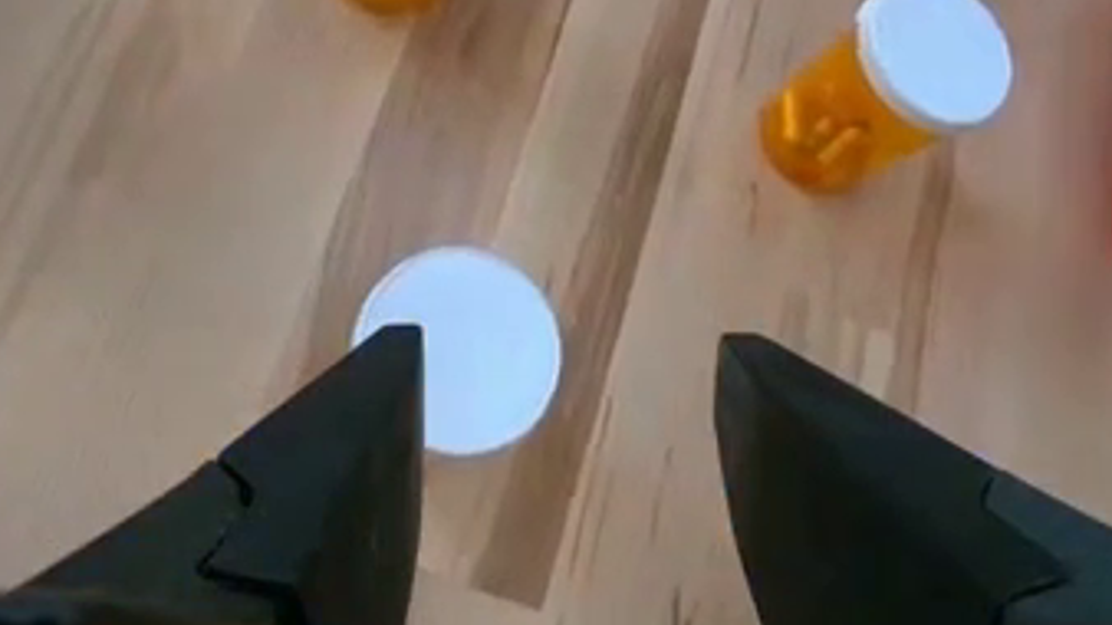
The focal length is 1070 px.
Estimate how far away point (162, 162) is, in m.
0.290
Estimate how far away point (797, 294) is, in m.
0.330
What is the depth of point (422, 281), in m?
0.231
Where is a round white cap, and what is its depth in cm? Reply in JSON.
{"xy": [455, 291], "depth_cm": 23.1}
